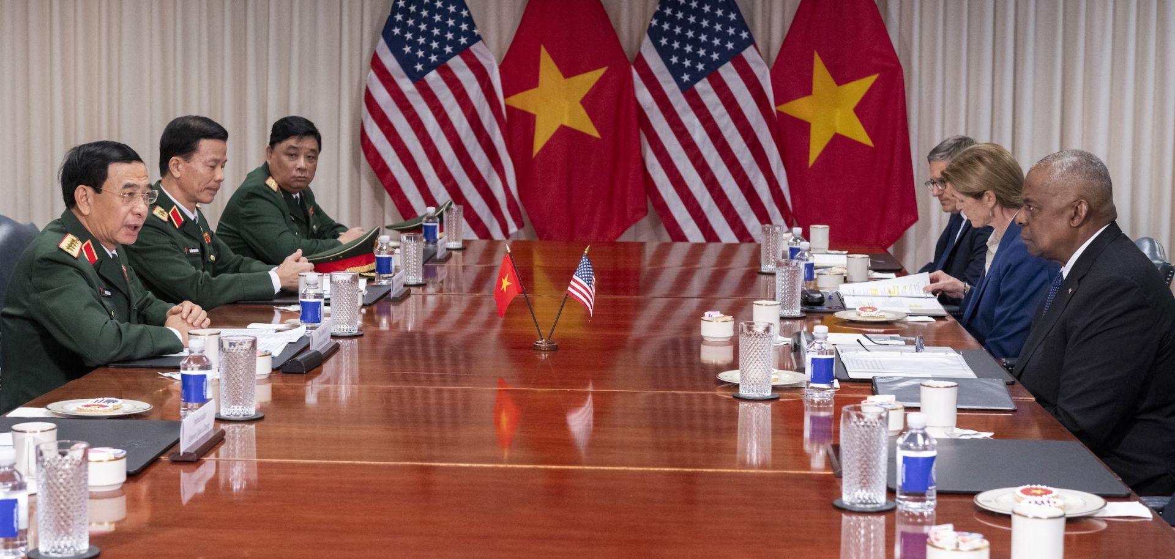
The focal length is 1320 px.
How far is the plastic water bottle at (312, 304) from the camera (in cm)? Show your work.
Opposite edges: (309, 272), (312, 328)
True size ≈ 15.4 cm
Size in the image = √((312 − 309)² + (328 − 272)²) = 56 px
Depth = focal length × true size / size in the image = 1320 × 15.4 / 56 = 363.0 cm
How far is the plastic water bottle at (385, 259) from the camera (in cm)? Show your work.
Opposite edges: (383, 234), (385, 284)
True size ≈ 17.8 cm
Size in the image = √((385 − 383)² + (284 − 234)²) = 50 px
Depth = focal length × true size / size in the image = 1320 × 17.8 / 50 = 469.9 cm
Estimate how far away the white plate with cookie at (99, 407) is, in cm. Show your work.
Opposite edges: (45, 407), (152, 407)
True size ≈ 20.8 cm
Size in the image = 152 − 45 = 107 px
Depth = focal length × true size / size in the image = 1320 × 20.8 / 107 = 256.6 cm
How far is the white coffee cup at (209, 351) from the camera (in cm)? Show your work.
Opposite edges: (213, 328), (213, 374)
True size ≈ 10.6 cm
Size in the image = 374 − 328 = 46 px
Depth = focal length × true size / size in the image = 1320 × 10.6 / 46 = 304.2 cm
